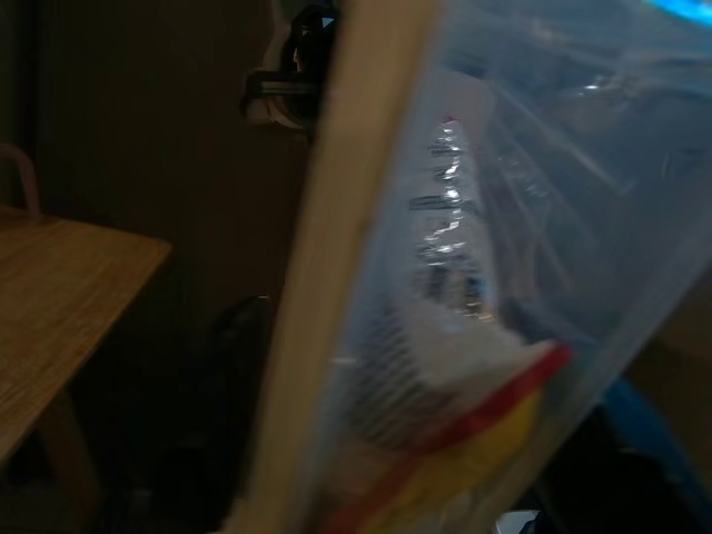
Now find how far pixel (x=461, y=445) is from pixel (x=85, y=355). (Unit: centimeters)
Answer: About 42.9 centimeters
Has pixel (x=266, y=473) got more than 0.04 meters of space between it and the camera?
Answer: Yes
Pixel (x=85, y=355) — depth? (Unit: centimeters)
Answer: About 39.9 centimeters
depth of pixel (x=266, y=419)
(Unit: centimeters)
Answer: About 7.1 centimeters
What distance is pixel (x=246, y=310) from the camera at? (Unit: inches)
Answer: About 3.2 inches
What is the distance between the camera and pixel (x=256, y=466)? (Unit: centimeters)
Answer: About 7.0 centimeters
